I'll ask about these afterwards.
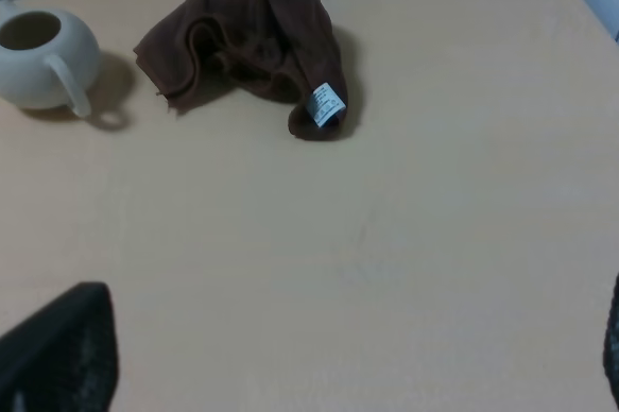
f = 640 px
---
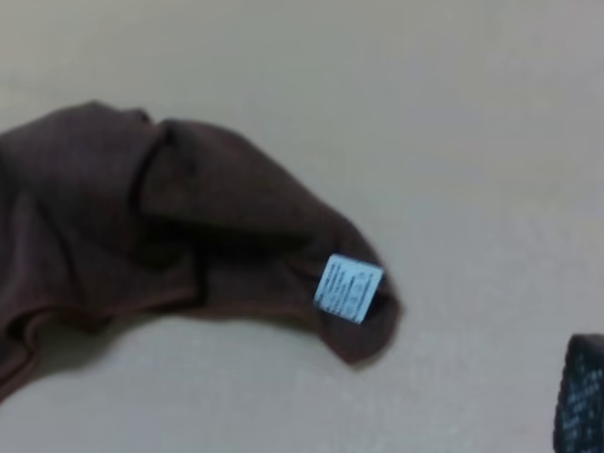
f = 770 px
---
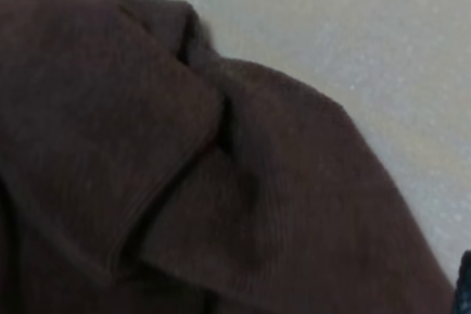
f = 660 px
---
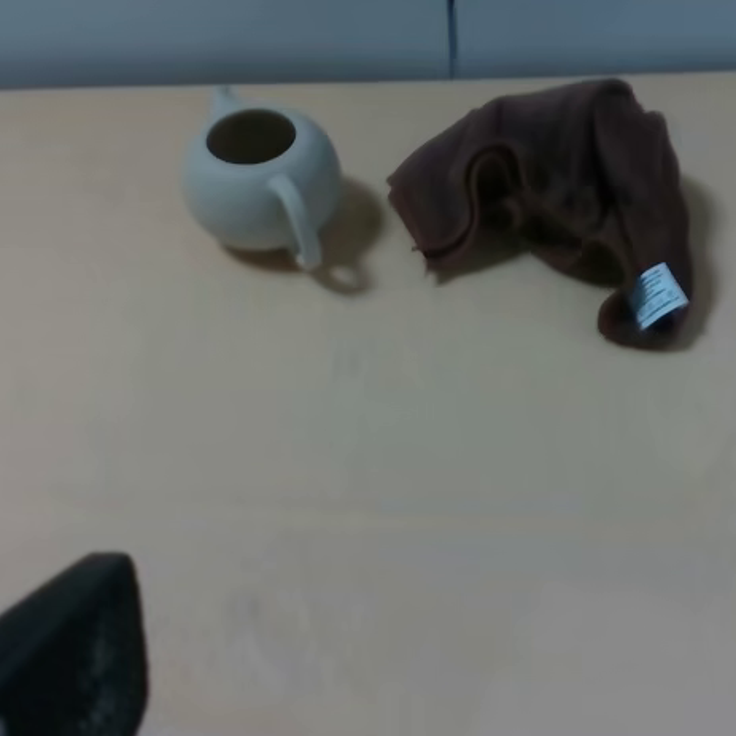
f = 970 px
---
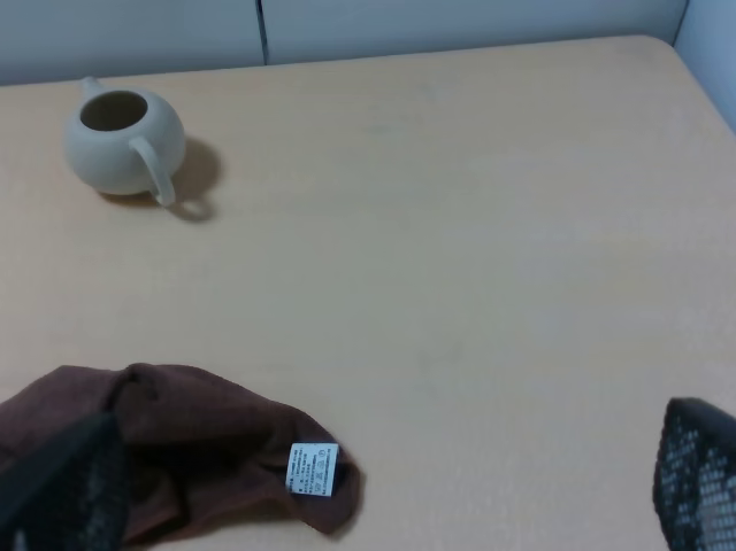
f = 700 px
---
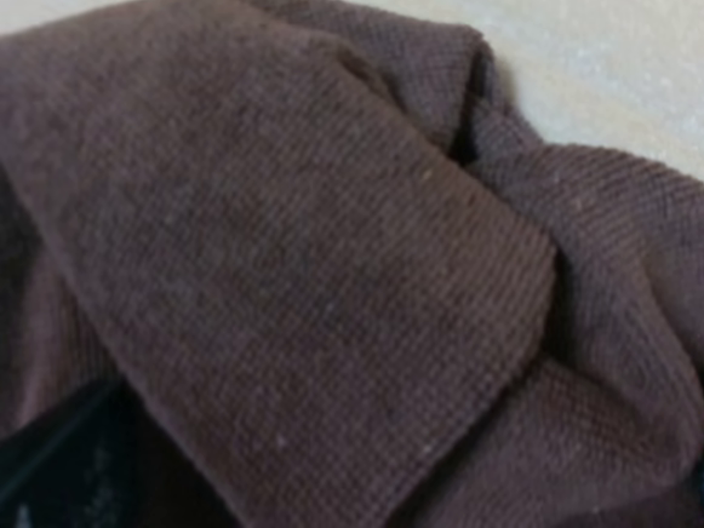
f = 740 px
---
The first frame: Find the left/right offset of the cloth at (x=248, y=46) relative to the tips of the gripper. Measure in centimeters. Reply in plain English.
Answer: The side offset from the fingertips to the cloth at (x=248, y=46) works out to 6.4 centimeters to the left.
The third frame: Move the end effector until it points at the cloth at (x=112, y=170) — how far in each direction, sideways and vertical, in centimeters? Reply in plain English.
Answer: Getting the TCP in line with the cloth at (x=112, y=170) takes 1.7 centimeters to the left and 0.4 centimeters up.
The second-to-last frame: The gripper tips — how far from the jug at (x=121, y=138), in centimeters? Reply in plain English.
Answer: The jug at (x=121, y=138) is located 43.5 centimeters from the end effector's fingertips.
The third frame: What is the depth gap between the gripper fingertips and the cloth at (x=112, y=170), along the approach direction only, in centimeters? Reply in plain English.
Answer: Counting only the direction the gripper points, the cloth at (x=112, y=170) is ahead of the jaw tips by 4.8 centimeters.
